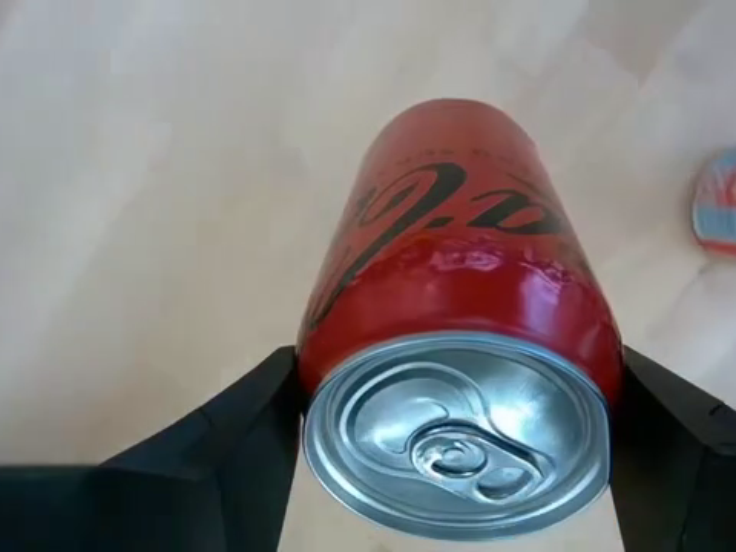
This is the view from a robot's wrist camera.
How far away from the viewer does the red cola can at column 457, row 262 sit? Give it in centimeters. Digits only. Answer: 7.7
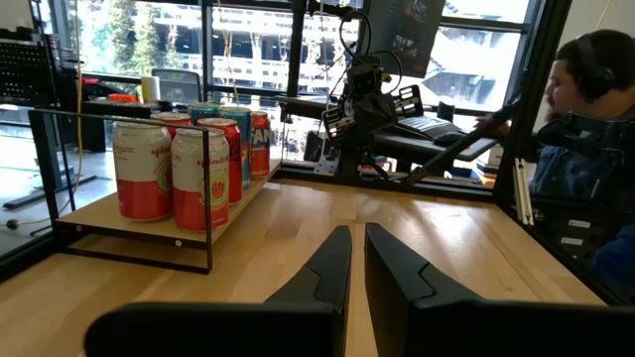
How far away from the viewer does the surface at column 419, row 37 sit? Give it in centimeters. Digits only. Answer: 120.3
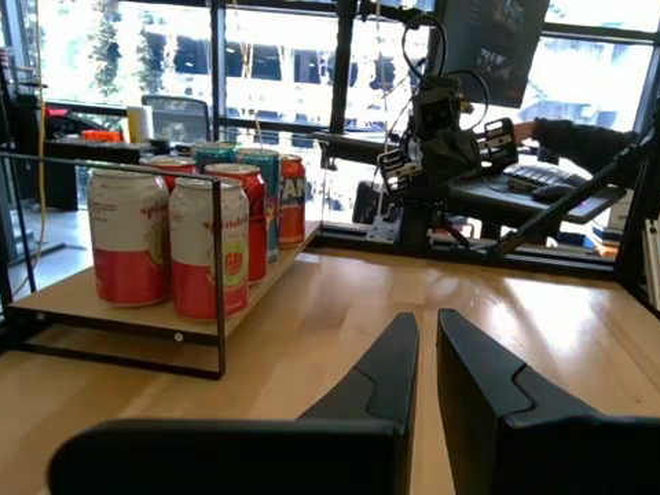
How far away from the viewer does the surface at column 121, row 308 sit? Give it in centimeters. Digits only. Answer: 42.2
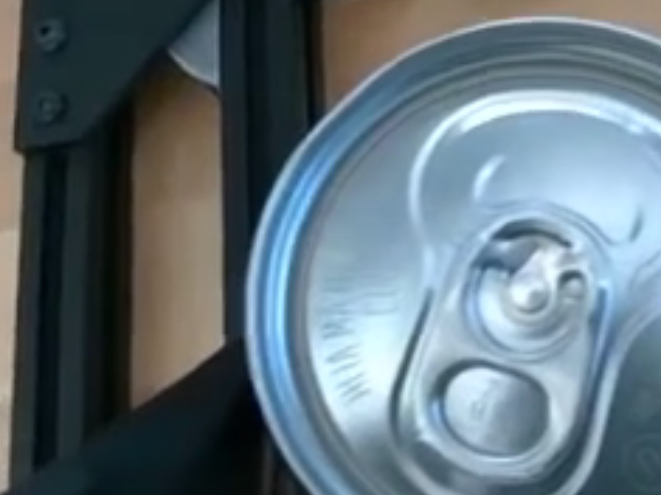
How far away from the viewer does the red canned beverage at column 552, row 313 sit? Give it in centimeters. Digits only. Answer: 8.3
